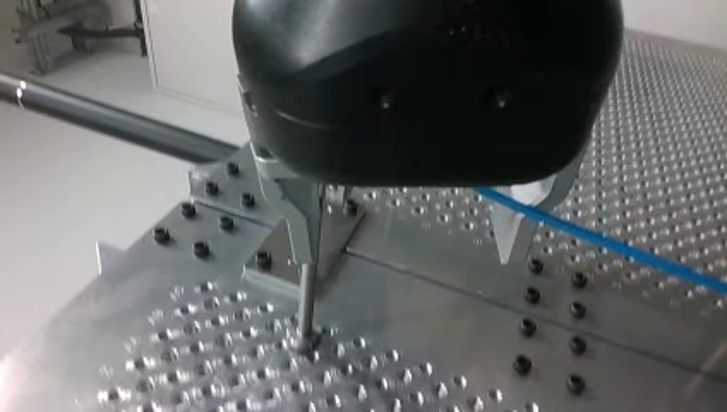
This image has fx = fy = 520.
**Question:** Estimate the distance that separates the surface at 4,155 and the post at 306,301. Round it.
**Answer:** Around 163 cm, point to point.

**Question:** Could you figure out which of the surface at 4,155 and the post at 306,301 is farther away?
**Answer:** The surface at 4,155 sits farther back.

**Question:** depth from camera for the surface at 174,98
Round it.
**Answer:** About 185 cm.

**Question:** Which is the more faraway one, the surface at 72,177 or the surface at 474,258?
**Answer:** Probably the surface at 72,177.

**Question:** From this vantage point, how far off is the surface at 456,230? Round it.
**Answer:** Roughly 40 cm from the viewpoint.

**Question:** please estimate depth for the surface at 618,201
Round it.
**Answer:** Its depth is about 45 cm.

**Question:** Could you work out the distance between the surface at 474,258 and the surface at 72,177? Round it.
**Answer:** Just about 144 cm.

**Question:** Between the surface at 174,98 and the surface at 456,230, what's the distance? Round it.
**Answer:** ~169 cm

